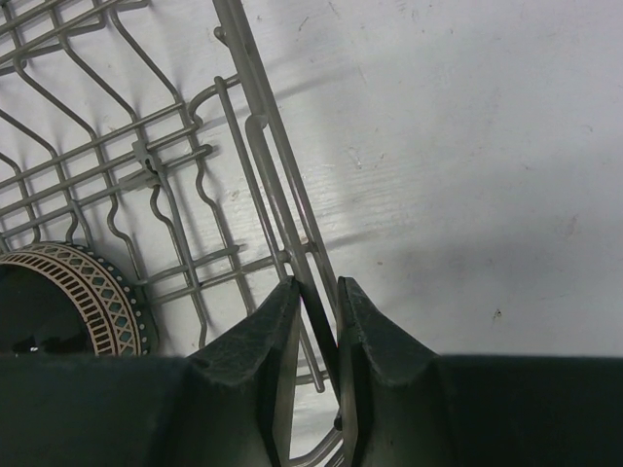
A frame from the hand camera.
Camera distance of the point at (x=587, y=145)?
19.4 centimeters.

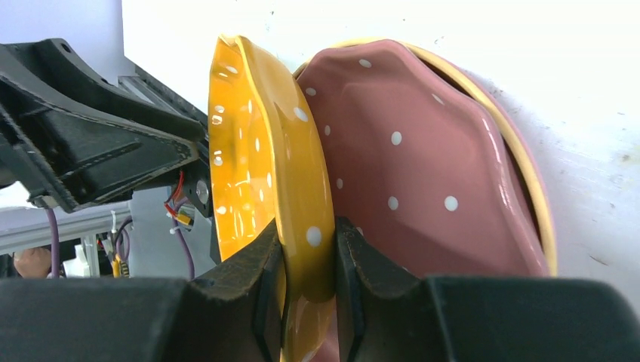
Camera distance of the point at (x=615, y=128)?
12.1 centimeters.

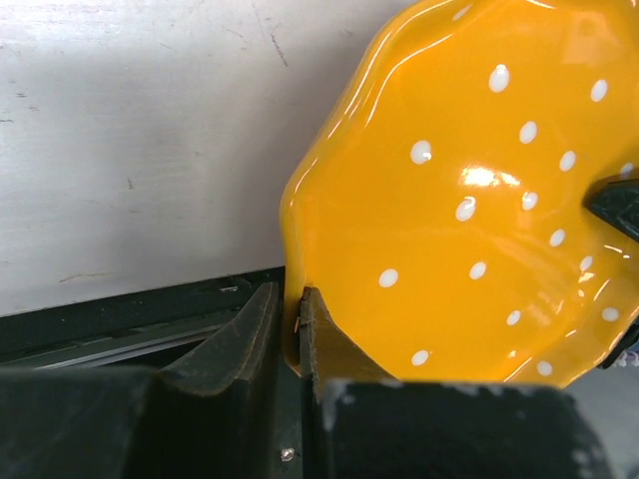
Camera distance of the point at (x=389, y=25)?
12.2 centimeters.

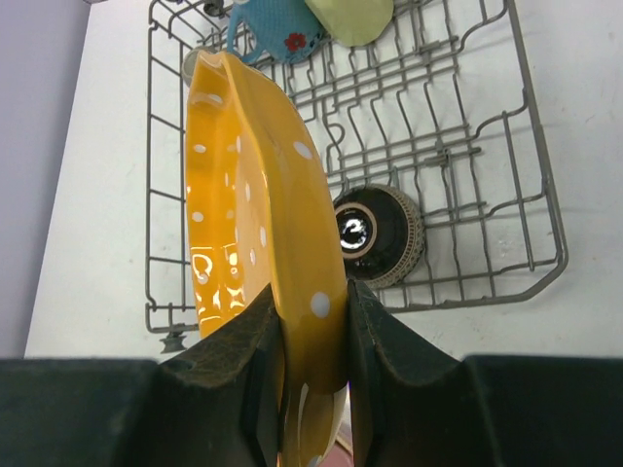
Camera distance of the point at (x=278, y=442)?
11.1 centimeters.

